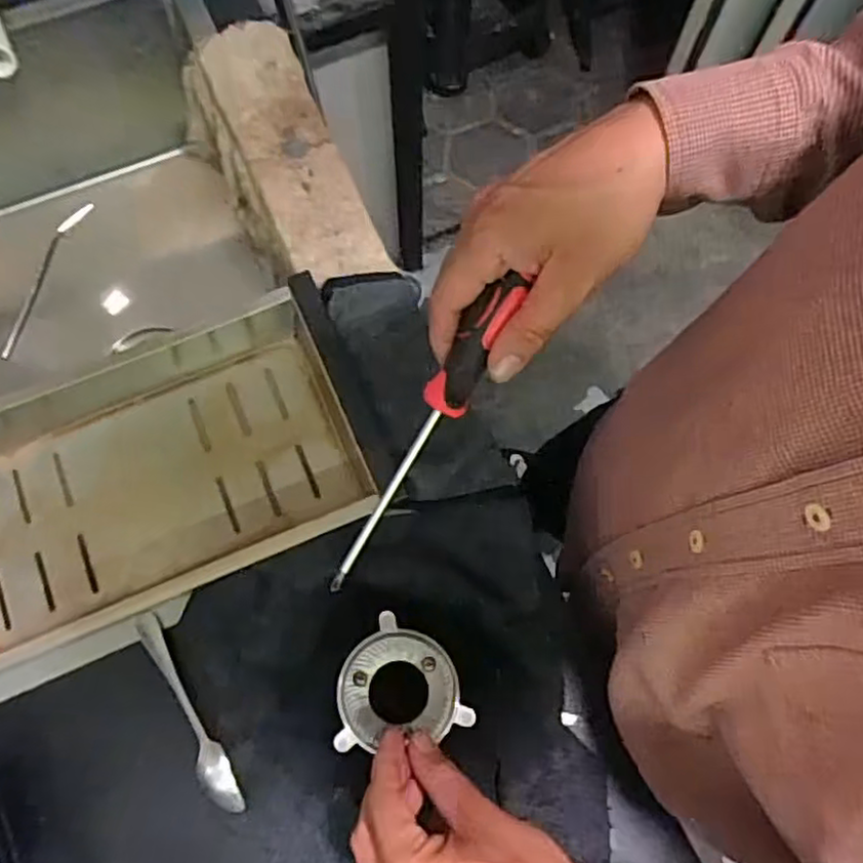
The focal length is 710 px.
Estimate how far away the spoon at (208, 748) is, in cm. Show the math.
Edge pixels: (147, 612), (233, 813)
Physical size across the line of sight: about 14.7 cm
Apparent size = sqrt((233 - 147)^2 + (813 - 612)^2) = 219 px
Depth = focal length * physical size / apparent size = 710 * 14.7 / 219 = 47.7 cm
